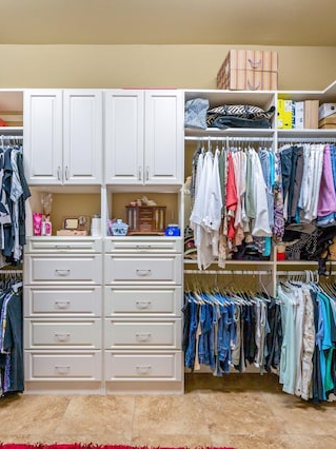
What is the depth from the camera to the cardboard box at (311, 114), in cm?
263.3
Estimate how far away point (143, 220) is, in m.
2.756
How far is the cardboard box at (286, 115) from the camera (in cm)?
261.5
